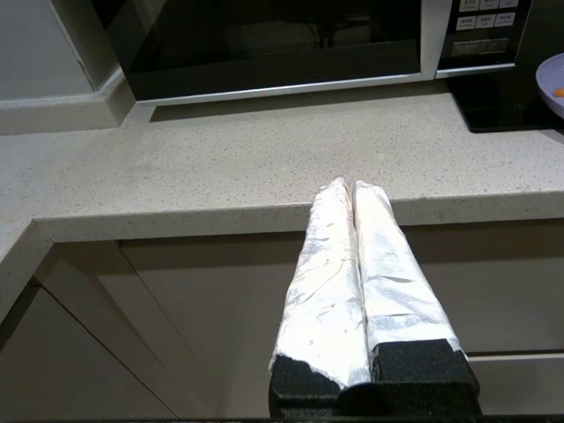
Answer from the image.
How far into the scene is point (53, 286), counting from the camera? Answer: 485 millimeters.
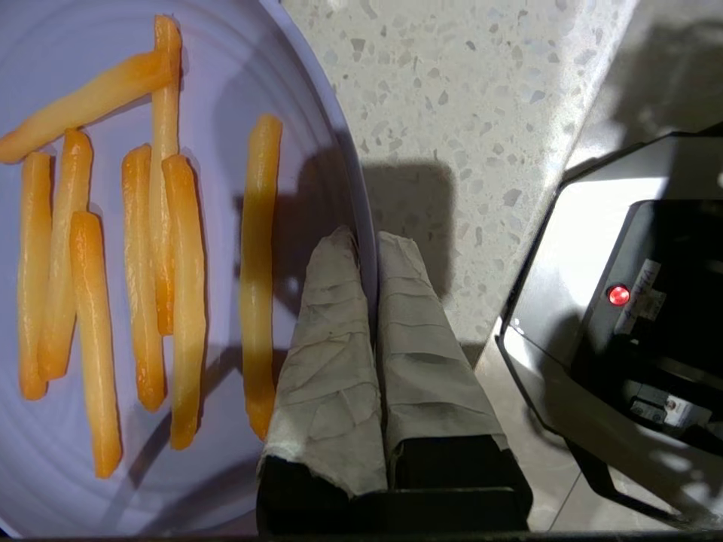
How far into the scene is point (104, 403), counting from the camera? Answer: 166 millimeters.
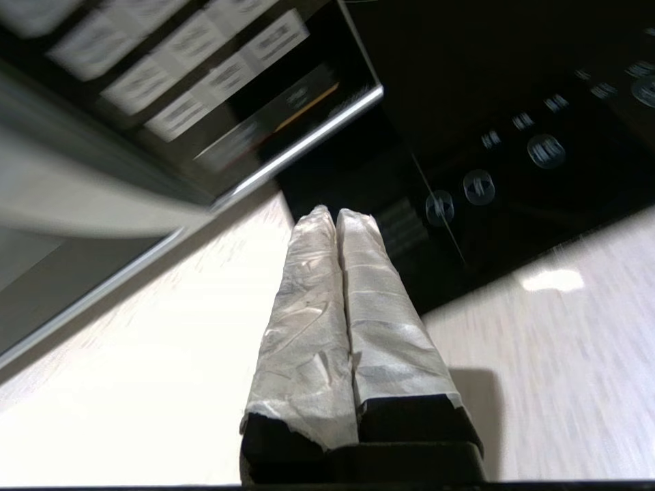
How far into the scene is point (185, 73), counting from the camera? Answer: 153 millimeters.
